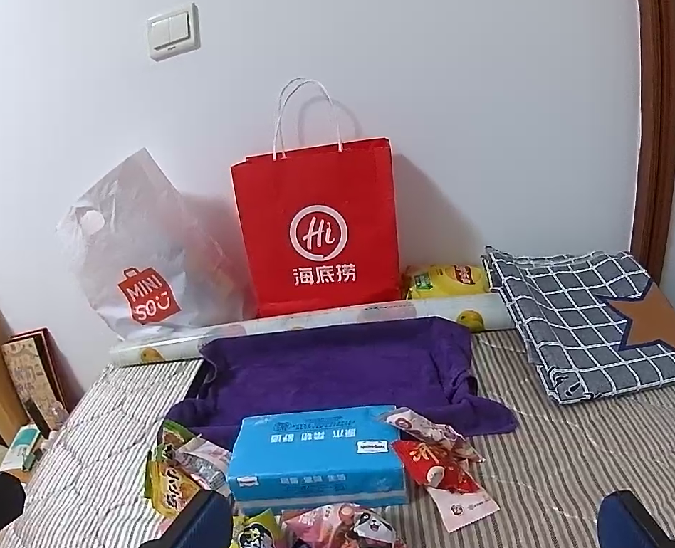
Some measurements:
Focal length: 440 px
Taking point (173, 420) as the reference, point (591, 34) is farther away by 15 centimetres.
The camera sees point (97, 341) at a depth of 87 centimetres.
As the crow flies, point (615, 198) to point (540, 217) is 16 centimetres.
Judging by eye, point (540, 217) is 72 centimetres from the camera.
From the viewpoint of this photo, point (579, 539) is 27 centimetres away.
Point (615, 198) appears at a camera distance of 69 centimetres.
